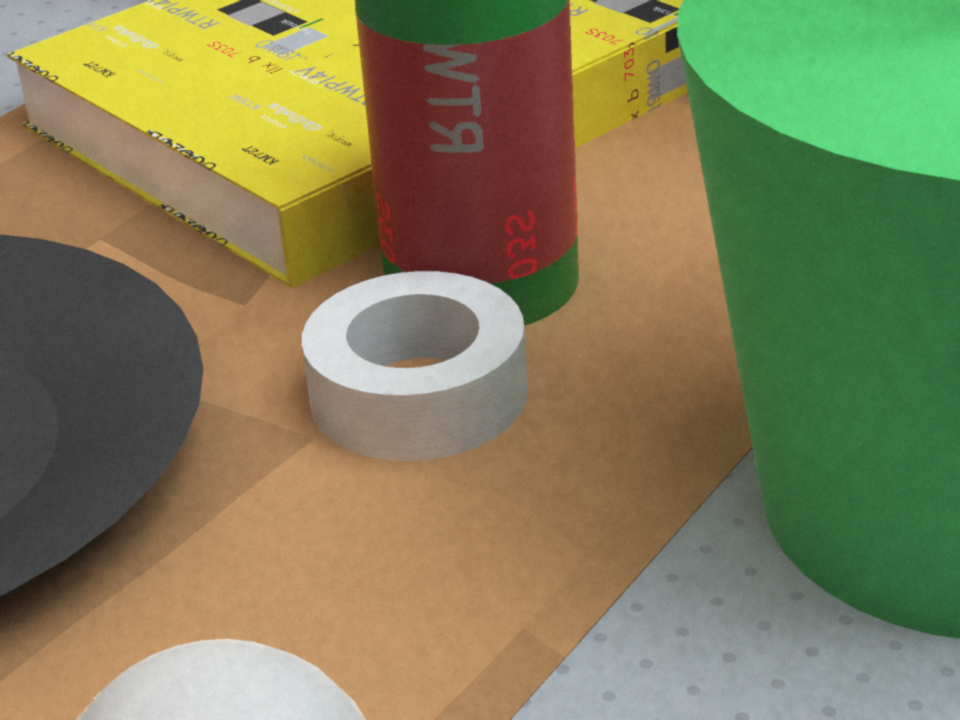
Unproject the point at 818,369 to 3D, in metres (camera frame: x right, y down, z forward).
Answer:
(0.063, 0.002, 0.342)

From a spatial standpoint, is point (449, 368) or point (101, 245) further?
point (101, 245)

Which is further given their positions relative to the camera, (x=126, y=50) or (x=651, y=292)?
(x=126, y=50)

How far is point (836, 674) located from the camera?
365 millimetres

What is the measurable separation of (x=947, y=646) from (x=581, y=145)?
0.23m

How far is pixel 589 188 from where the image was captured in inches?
20.92

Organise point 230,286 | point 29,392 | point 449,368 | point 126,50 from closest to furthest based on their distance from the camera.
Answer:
point 449,368 < point 29,392 < point 230,286 < point 126,50

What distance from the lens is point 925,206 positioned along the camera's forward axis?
30.1 centimetres

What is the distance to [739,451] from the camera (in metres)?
0.42

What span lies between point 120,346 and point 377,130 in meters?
0.08

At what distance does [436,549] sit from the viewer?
403 mm

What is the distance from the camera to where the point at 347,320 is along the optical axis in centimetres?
44.6

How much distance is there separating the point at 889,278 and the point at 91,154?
0.31 m

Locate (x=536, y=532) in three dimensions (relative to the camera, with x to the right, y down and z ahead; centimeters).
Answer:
(1.2, 3.8, 40.6)

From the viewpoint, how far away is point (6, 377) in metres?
0.46

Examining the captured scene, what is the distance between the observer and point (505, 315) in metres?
0.44

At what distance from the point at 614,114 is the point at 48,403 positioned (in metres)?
0.20

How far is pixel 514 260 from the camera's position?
0.46m

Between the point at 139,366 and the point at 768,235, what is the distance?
17.8 centimetres

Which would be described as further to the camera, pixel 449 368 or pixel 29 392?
pixel 29 392

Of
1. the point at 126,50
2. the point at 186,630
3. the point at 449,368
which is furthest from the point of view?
the point at 126,50

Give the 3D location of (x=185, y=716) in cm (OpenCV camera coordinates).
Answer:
(-4.6, 5.5, 28.7)

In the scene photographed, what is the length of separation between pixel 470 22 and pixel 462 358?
77mm
